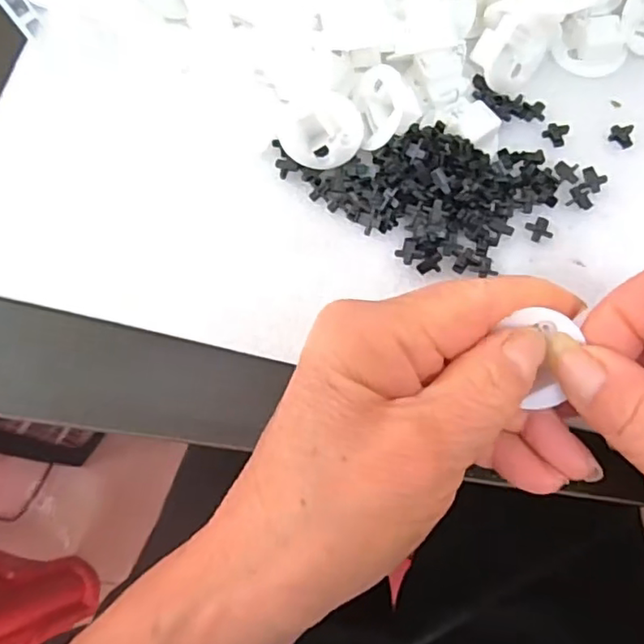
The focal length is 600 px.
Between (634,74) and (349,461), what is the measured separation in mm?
213

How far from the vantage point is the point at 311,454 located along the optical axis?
158mm

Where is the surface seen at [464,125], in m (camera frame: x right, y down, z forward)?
(0.056, -0.077, 0.229)

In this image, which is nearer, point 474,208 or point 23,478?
point 474,208

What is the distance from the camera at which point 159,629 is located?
0.16m

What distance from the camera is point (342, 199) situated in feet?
0.79

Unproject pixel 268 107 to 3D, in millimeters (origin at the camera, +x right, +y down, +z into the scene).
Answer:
(-22, -89, 246)

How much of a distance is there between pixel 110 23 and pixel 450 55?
0.15m

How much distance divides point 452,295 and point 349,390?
4.3 centimetres

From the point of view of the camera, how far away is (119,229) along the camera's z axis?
0.839 ft

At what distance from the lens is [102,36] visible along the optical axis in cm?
26.7

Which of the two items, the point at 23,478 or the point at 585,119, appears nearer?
the point at 585,119

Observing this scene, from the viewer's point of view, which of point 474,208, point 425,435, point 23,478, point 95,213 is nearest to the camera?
point 425,435

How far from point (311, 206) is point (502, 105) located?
0.302 feet

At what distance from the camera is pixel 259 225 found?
0.25 metres

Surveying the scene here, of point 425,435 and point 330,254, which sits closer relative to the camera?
point 425,435

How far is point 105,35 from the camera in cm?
26.7

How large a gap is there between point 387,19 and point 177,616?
0.22 meters

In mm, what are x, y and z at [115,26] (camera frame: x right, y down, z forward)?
(-92, -132, 266)

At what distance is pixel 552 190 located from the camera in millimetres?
233

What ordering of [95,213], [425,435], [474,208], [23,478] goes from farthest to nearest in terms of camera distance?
[23,478], [95,213], [474,208], [425,435]

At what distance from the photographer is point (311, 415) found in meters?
0.16
